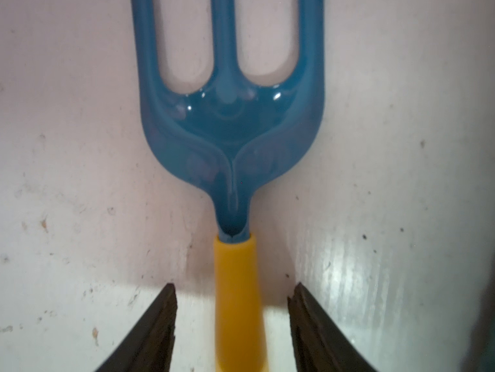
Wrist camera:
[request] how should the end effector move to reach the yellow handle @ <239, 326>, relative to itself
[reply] 3 mm to the right, then 1 mm down, then 11 mm back
